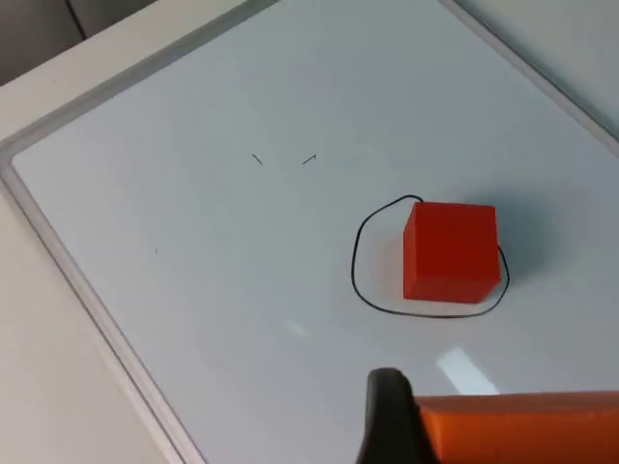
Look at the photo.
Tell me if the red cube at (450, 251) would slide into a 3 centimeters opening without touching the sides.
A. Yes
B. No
B

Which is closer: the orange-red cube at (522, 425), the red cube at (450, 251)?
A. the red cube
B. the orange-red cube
B

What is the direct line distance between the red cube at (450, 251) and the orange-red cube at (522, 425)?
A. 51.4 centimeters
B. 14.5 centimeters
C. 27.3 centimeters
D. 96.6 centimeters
C

